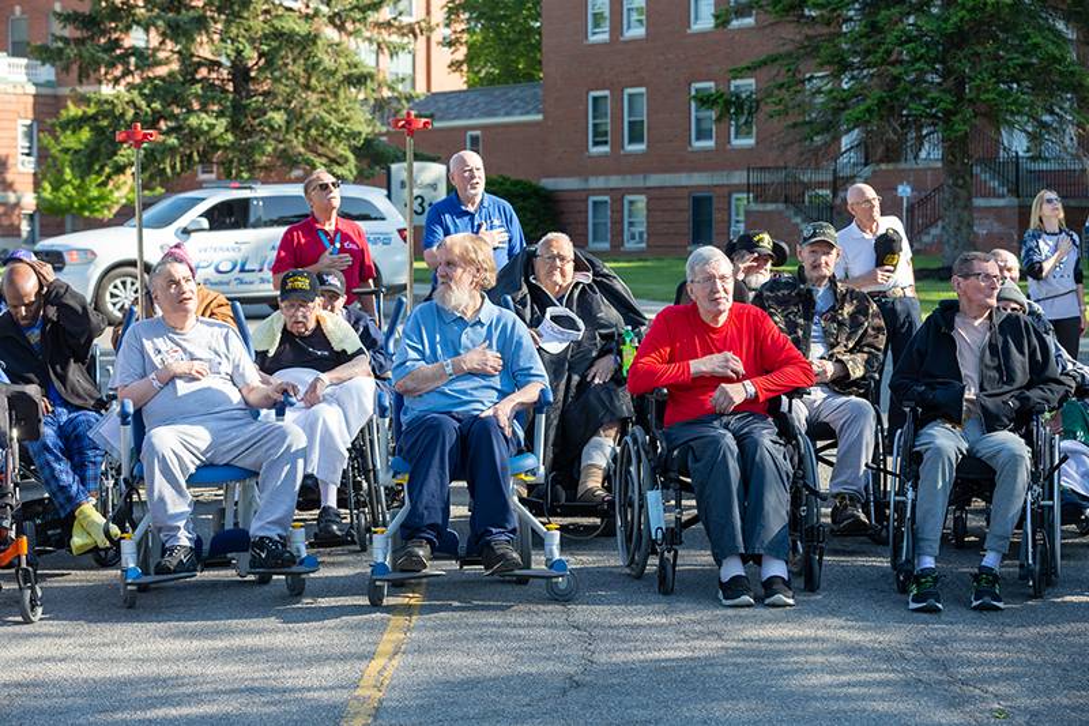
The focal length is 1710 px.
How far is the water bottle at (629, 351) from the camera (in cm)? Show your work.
Edge pixels: (632, 328), (624, 375)
Physical span ≈ 28.8 cm
Span in the image = √((632 − 624)² + (375 − 328)²) = 48 px
Depth = focal length × physical span ÷ span in the image = 1710 × 28.8 ÷ 48 = 1026.0 cm
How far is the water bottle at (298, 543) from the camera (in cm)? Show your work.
Edge pixels: (296, 521), (299, 560)
Physical span ≈ 18.0 cm
Span in the image = √((299 − 296)² + (560 − 521)²) = 39 px
Depth = focal length × physical span ÷ span in the image = 1710 × 18.0 ÷ 39 = 789.2 cm
